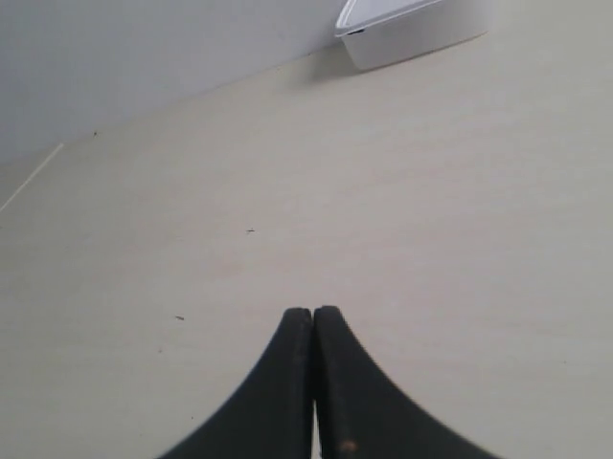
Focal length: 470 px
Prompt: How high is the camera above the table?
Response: about 26.2 cm

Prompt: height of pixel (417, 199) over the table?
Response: about 0.0 cm

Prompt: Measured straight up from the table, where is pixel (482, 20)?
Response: about 1.7 cm

